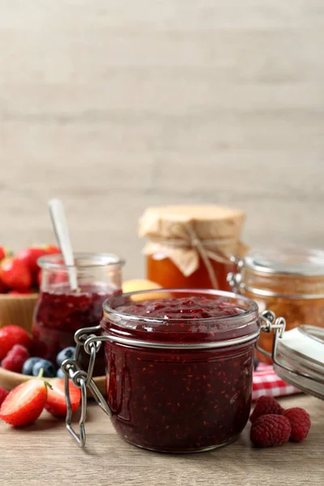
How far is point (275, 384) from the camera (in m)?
0.851
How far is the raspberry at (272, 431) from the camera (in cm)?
76.2
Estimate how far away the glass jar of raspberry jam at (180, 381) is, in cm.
74.8
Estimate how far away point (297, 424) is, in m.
0.776
